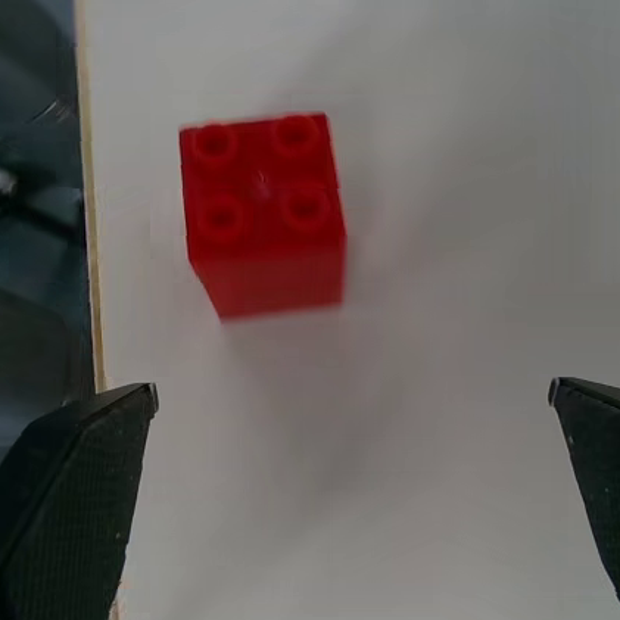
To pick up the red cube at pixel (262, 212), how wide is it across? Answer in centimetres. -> 3.0
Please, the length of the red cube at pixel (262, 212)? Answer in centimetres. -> 4.5
